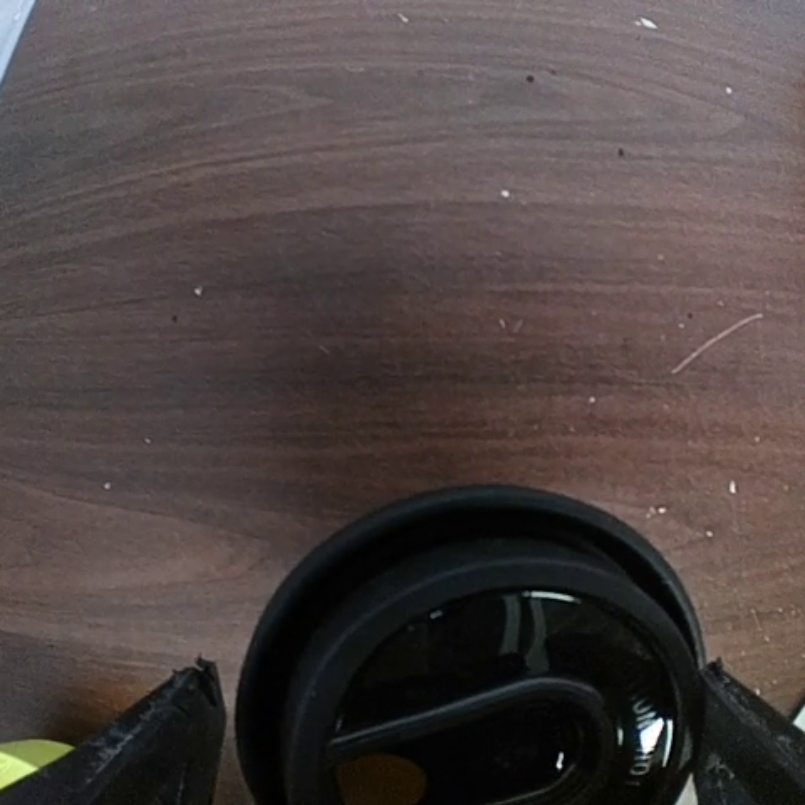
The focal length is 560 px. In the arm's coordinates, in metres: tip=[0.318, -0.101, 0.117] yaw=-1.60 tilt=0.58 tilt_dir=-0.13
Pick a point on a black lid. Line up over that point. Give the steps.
Black lid: at (475, 646)
Spot straight below the gripper: (452, 706)
Offset right in the image ≈ 0.003 m
Offset up in the image ≈ 0.015 m
Image right, in the arm's axes = (cos(yaw), sin(yaw)) = (cos(-1.60), sin(-1.60)) = (-0.029, -1.000)
Image up, in the arm's axes = (-sin(yaw), cos(yaw)) = (1.000, -0.029)
Move = offset right × image right + offset up × image up = 0.003 × (-0.029, -1.000) + 0.015 × (1.000, -0.029) = (0.015, -0.003) m
Goal = tip + move = (0.318, -0.101) + (0.015, -0.003) = (0.333, -0.104) m
Distance to move = √(0.015² + (-0.003)²) = 0.015 m
Lined up to begin with (within 0.02 m)? 0.015 < 0.02, so yes
